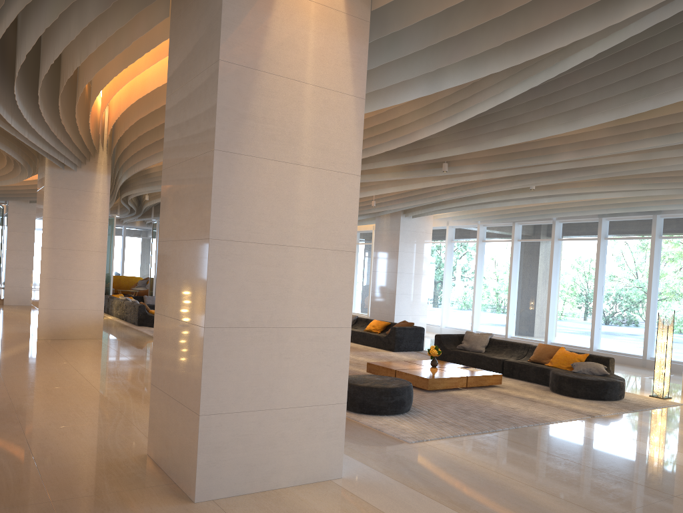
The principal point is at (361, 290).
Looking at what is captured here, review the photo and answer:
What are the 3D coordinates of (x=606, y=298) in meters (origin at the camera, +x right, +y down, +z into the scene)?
(6.07, 0.20, 14.67)

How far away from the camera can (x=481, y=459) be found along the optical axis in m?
5.69

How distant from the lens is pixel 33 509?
3.93 metres

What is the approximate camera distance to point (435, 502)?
449 cm

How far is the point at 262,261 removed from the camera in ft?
14.4

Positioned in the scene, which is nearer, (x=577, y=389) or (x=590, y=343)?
(x=577, y=389)

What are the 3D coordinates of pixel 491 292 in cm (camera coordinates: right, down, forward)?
(391, 7, 1778)

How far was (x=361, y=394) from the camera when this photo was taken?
7.15 metres

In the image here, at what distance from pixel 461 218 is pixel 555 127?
11.4 m

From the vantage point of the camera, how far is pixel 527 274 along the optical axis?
16.7m

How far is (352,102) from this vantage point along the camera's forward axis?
4772 millimetres

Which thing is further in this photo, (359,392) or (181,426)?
(359,392)

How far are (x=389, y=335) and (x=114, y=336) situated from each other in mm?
6210

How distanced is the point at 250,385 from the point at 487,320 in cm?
1425

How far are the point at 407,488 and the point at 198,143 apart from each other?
314cm

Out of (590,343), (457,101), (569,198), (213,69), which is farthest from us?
(590,343)

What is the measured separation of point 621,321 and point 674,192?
4532 millimetres

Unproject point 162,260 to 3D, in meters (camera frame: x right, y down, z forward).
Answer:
(-1.71, -0.26, 5.06)

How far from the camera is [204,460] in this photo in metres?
4.22

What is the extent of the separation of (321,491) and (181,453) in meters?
1.10

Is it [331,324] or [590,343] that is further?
[590,343]

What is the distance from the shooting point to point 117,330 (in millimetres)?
14486

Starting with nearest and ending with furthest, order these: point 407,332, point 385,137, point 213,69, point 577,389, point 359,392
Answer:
point 213,69, point 359,392, point 385,137, point 577,389, point 407,332
